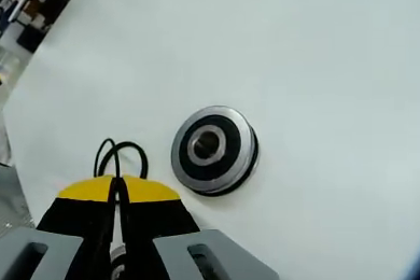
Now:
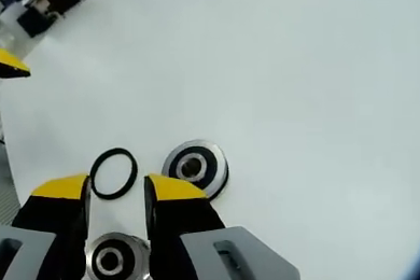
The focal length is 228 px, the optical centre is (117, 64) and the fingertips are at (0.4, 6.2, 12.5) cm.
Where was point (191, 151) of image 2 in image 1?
[202, 123]
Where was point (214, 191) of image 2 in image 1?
[243, 168]
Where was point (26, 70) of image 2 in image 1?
out of view
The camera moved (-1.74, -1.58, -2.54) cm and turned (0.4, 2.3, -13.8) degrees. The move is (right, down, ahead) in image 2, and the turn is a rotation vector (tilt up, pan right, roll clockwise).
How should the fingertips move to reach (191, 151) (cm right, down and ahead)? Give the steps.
In image 1: (202, 123)
Lens distortion: too large to triangulate
Estimated depth ~ 13.3 cm
Right of the camera ~ 4.7 cm
Down from the camera ~ 5.6 cm
From the fingertips = (right, down, depth) - fingertips = (4.7, 5.6, 13.3) - (0.4, 6.2, 12.5) = (4.3, -0.6, 0.8) cm
Between the fingers? maybe
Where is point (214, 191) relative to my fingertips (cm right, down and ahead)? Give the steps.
In image 1: (243, 168)
Lens distortion: too large to triangulate
Estimated depth ~ 10.9 cm
Right of the camera ~ 5.6 cm
Down from the camera ~ 7.4 cm
From the fingertips = (right, down, depth) - fingertips = (5.6, 7.4, 10.9) - (0.4, 6.2, 12.5) = (5.2, 1.2, -1.6) cm
Between the fingers? no
